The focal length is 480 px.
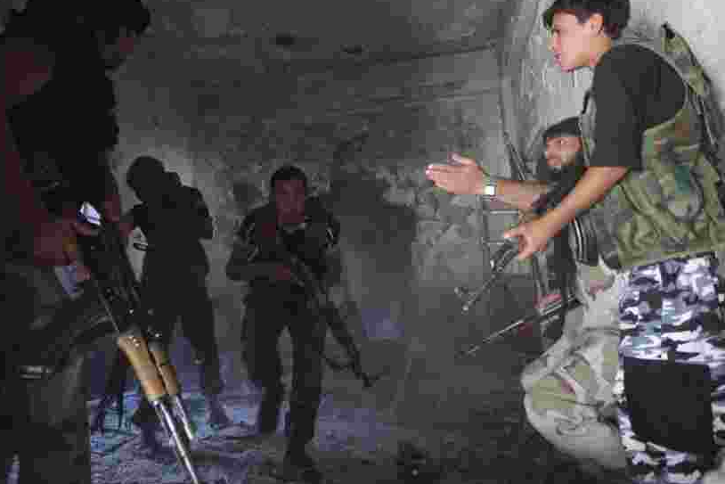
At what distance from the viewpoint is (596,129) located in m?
1.13

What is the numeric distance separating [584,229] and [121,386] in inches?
111

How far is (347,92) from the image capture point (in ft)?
18.4

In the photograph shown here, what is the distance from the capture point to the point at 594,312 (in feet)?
7.44

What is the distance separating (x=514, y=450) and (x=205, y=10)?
4.17m

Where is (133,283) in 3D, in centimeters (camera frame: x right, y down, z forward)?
(-92, 16, 190)

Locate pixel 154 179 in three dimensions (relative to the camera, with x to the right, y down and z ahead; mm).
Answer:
(-1635, -491, 3681)

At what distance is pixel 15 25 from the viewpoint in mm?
1477

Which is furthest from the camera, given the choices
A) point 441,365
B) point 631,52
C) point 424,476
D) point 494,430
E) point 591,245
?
point 441,365

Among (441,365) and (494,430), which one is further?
(441,365)

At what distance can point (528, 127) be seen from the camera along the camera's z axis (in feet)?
13.1

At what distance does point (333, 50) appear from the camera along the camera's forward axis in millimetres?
5080

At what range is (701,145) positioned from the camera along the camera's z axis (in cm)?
115

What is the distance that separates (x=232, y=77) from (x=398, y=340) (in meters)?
3.66

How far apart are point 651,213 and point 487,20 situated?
4.07 metres

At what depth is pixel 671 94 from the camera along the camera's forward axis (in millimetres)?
1120

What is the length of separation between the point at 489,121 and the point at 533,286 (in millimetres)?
1890

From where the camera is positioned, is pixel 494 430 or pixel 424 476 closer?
pixel 424 476

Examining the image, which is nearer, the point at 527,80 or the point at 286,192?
the point at 286,192

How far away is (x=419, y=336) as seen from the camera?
549cm

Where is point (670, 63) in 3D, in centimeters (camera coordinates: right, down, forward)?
(73, -43, 115)

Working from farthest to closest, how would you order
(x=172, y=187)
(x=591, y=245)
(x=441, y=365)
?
(x=441, y=365), (x=172, y=187), (x=591, y=245)

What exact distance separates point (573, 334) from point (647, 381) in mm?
960
